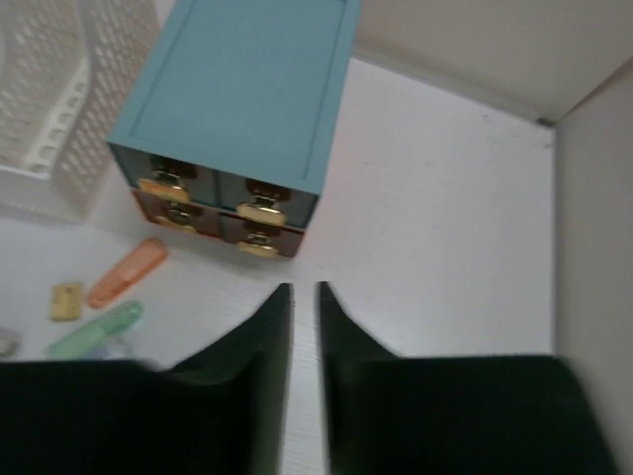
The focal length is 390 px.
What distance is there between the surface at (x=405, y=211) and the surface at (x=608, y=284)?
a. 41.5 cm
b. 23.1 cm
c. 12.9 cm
b
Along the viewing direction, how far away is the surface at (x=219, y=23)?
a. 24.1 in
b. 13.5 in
b
